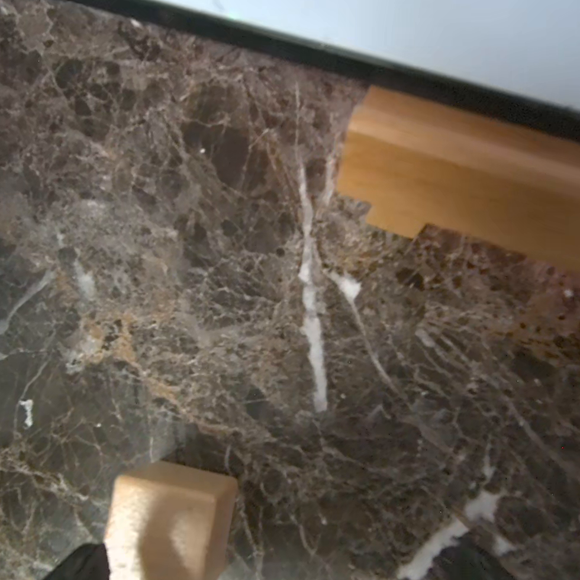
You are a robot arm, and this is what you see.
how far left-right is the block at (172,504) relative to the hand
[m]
left: 0.029m
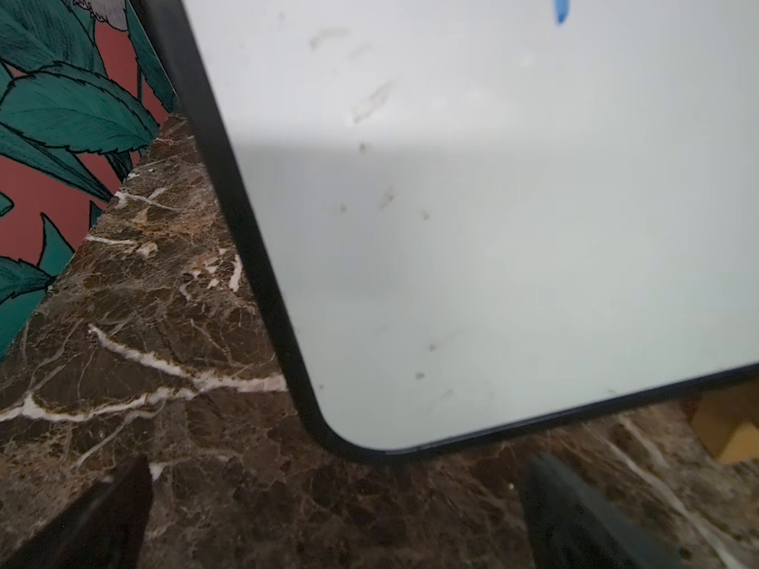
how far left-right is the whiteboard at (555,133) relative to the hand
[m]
right: 0.040m
